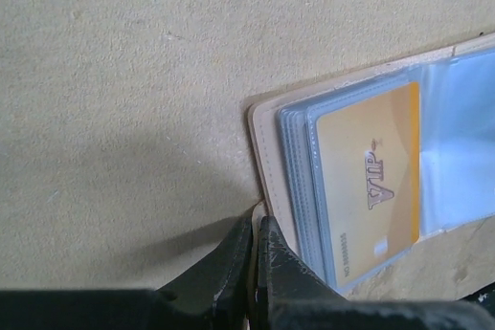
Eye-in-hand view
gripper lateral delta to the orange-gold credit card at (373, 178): 5.0 cm to the right
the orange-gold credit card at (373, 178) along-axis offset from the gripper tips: 2.2 cm
